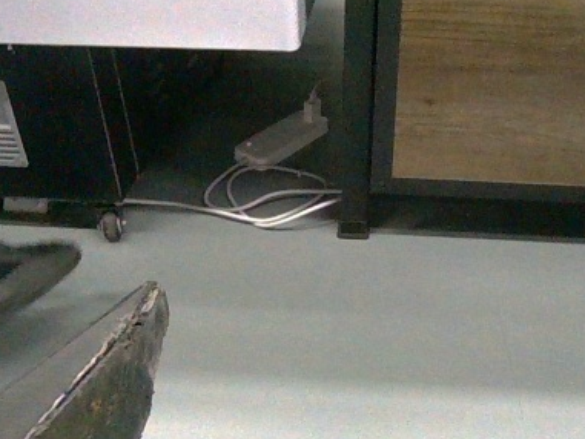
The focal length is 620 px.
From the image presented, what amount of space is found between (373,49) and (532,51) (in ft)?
0.681

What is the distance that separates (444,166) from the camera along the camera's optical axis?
2.936 feet

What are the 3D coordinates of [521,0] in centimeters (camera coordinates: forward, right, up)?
(72.6, 28.6, 27.4)

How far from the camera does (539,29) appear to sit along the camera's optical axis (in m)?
0.744

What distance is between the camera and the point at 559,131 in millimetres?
825

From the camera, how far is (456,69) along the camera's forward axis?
790mm

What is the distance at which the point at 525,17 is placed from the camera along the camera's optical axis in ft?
2.419

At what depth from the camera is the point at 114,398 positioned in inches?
3.37

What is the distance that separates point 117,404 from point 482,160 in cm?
85.2

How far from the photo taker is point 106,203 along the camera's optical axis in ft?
3.328

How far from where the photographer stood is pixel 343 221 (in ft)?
3.112

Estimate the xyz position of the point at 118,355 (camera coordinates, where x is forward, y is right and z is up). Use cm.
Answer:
(8.5, -2.3, -1.8)

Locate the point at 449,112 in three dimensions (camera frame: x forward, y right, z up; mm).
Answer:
(832, 219, 149)

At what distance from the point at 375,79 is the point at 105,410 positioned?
0.775m

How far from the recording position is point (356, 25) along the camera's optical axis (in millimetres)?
756
